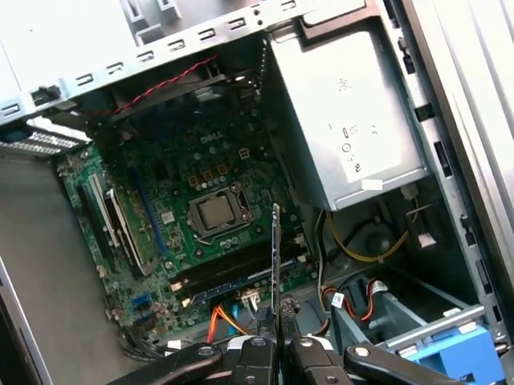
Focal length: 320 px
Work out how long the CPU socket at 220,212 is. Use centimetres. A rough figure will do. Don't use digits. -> Seven centimetres.
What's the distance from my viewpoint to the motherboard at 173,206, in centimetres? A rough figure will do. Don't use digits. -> Thirty-seven centimetres.
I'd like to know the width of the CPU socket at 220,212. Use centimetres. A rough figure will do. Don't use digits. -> Five centimetres.
